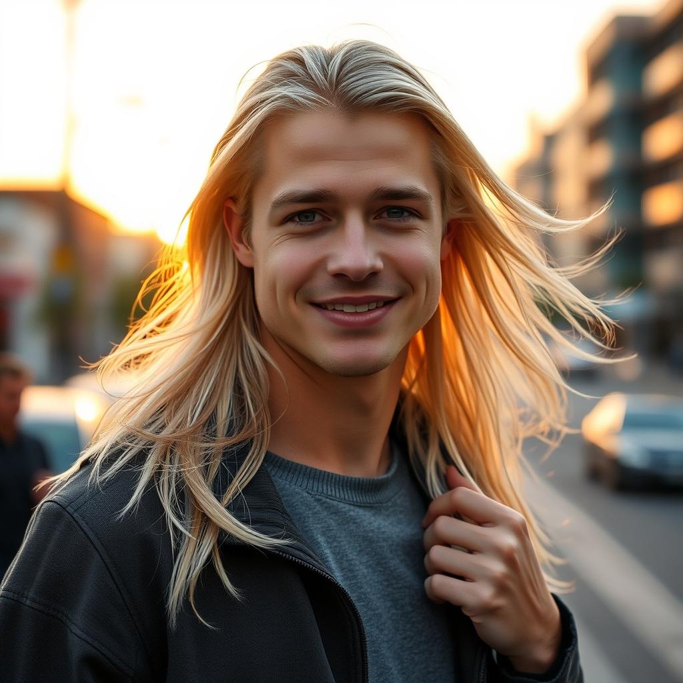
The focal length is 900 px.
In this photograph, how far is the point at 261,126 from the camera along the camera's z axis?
2.00m

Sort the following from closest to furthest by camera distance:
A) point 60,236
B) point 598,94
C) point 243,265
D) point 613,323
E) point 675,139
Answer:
1. point 243,265
2. point 613,323
3. point 60,236
4. point 675,139
5. point 598,94

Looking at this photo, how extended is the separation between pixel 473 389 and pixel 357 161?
0.94 meters

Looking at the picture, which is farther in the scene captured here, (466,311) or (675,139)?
(675,139)

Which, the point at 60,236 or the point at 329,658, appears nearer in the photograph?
the point at 329,658

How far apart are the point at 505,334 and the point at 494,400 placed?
20 cm

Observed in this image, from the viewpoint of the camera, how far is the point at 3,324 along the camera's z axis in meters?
37.2

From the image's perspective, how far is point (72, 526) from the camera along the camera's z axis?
5.27 feet

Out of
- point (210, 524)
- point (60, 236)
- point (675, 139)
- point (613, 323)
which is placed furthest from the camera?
point (675, 139)

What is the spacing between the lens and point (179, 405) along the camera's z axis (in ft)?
6.53

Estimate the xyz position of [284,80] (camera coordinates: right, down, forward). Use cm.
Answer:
(-13, -59, 201)

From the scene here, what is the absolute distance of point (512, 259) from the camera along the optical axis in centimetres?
248

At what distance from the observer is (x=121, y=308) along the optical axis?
47.6 meters

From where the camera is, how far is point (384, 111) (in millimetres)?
1967

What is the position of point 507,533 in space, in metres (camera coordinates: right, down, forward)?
(0.39, 0.45, 2.12)

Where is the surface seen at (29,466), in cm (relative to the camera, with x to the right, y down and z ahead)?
(-189, 75, 541)

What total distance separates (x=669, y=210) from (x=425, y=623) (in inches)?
2229

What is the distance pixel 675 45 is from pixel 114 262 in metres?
44.4

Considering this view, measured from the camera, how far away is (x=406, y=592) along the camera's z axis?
6.79 ft

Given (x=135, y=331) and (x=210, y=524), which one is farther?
(x=135, y=331)

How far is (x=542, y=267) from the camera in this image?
7.97 feet

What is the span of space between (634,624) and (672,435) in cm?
745

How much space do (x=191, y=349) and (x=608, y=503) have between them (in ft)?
39.7
